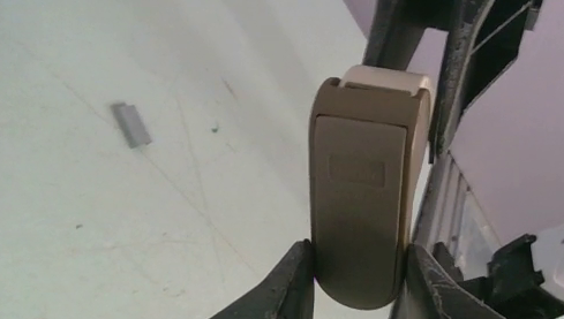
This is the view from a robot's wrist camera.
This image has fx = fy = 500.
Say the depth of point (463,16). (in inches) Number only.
6.2

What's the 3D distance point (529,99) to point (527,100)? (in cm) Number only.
0.4

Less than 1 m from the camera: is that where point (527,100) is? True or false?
true

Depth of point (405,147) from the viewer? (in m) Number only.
0.117

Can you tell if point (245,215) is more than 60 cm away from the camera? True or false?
false

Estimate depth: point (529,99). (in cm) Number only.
69.2

